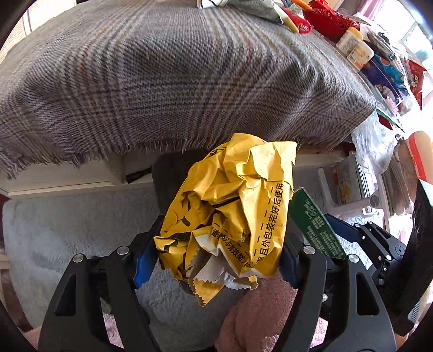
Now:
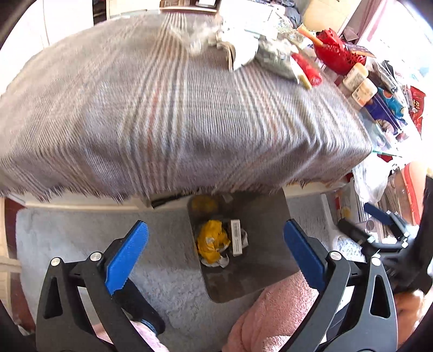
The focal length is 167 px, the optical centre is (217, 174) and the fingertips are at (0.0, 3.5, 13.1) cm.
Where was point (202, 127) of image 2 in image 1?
[147, 37]
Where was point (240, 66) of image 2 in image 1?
[211, 5]
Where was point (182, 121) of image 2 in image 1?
[125, 36]
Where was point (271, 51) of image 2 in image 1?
out of view
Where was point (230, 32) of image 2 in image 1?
out of view
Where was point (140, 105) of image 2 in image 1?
[86, 37]
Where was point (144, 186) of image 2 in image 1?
[97, 139]
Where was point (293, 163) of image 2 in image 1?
[283, 99]
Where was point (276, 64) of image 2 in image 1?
[255, 5]
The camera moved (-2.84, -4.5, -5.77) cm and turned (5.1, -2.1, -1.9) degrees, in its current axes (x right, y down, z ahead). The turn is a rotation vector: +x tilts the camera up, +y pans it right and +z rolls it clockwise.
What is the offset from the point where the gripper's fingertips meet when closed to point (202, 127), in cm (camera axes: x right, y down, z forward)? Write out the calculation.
In image 1: (147, 37)
Lens distortion: too large to triangulate
Depth by eye ≈ 14.4 cm
Right of the camera = (x − centre x) × depth ÷ focal length = (202 − 217) × 14.4 ÷ 167 = -1.3 cm
Down from the camera = (y − centre y) × depth ÷ focal length = (127 − 174) × 14.4 ÷ 167 = -4.1 cm
From the fingertips = (right, down, depth) − fingertips = (-1.3, -4.1, 14.4) − (0.0, 3.5, 13.1) = (-1.3, -7.6, 1.3) cm
Would closing now pinch that exact spot? no
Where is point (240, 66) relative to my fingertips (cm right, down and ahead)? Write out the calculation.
In image 1: (211, 5)
Lens distortion: too large to triangulate
Depth by eye ≈ 20.9 cm
Right of the camera ≈ 3.4 cm
Down from the camera ≈ -16.1 cm
From the fingertips = (right, down, depth) − fingertips = (3.4, -16.1, 20.9) − (0.0, 3.5, 13.1) = (3.4, -19.6, 7.8) cm
Would closing now pinch that exact spot? no
